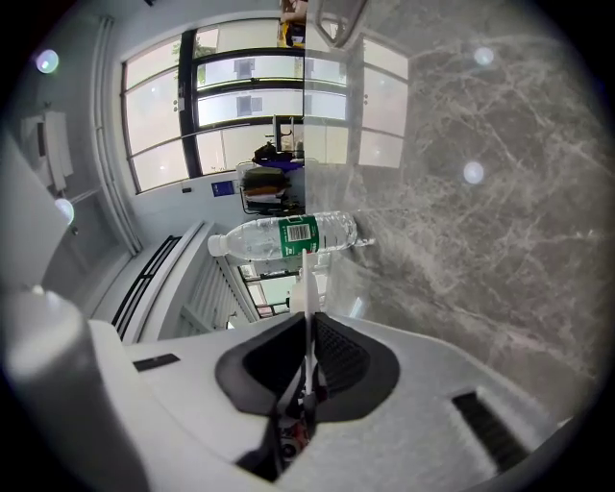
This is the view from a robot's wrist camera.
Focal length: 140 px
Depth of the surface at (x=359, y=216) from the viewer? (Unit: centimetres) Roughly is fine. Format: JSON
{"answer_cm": 21}
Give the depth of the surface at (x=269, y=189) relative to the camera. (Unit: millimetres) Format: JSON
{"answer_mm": 2637}
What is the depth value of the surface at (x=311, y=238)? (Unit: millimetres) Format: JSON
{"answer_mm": 199}
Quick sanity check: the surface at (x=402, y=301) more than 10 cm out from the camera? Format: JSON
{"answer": true}
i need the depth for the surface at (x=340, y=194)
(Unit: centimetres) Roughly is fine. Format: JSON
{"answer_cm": 26}
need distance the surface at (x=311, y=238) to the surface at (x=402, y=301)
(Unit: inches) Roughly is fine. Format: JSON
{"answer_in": 5}
